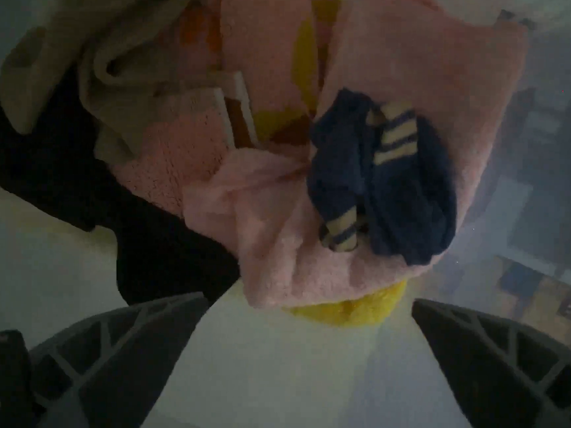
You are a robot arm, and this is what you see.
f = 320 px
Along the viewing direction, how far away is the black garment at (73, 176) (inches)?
7.4in.
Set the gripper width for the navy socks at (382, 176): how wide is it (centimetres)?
7.7cm.
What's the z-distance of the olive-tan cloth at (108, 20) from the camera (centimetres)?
15.9cm.
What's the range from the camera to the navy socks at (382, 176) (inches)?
6.5in.
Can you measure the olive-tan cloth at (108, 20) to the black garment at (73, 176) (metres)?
0.097m.
